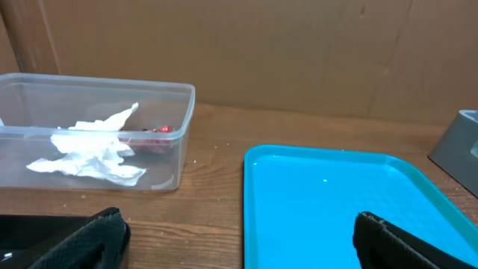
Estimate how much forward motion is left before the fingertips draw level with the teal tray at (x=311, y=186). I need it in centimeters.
Roughly 22.9 cm
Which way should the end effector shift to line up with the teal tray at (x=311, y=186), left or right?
Right
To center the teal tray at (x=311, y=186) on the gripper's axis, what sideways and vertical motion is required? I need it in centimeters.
Right by 10.9 cm, down by 16.3 cm
